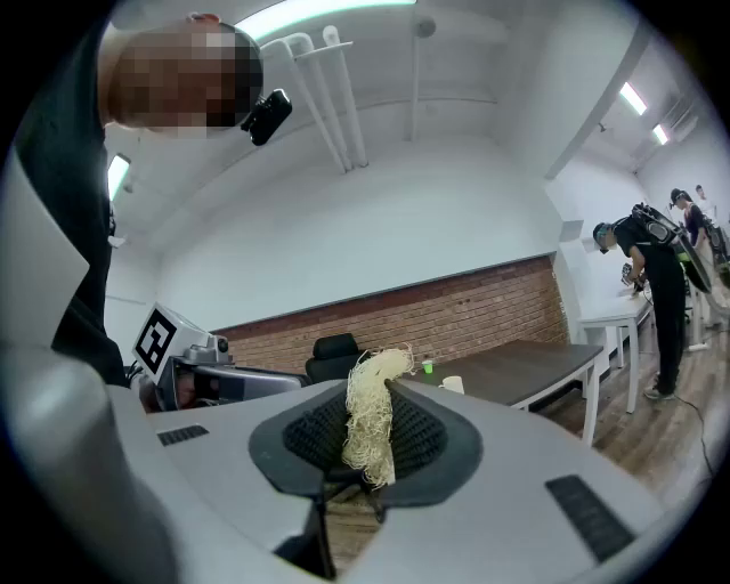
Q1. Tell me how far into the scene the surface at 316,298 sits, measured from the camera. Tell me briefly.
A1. That's 1.53 m.

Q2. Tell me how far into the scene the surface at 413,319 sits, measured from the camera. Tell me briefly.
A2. That's 1.47 m.

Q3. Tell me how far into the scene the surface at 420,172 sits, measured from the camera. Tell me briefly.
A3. That's 1.55 m.

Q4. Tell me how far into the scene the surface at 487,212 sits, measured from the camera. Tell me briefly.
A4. That's 1.36 m.

